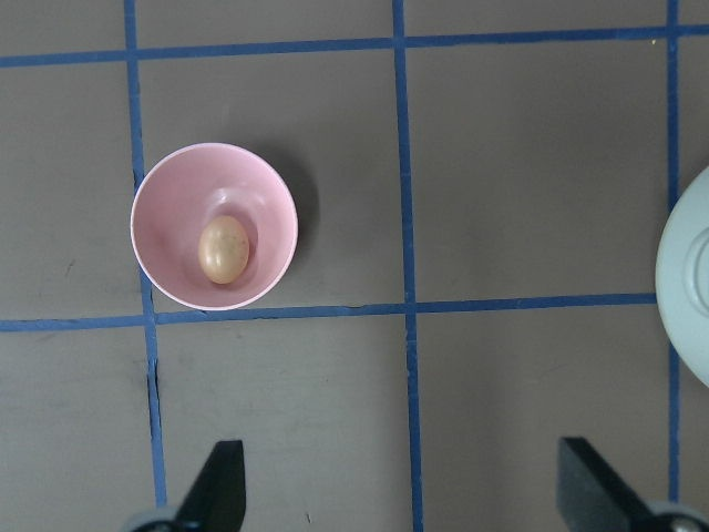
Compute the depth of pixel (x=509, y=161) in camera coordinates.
about 46.2 cm

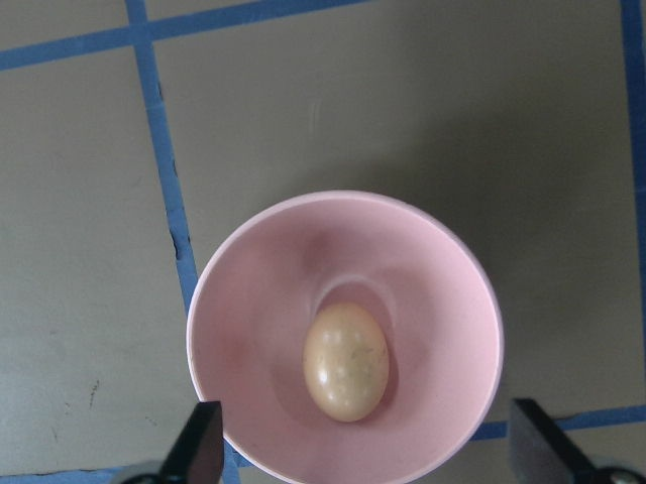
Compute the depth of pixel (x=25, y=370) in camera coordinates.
about 27.0 cm

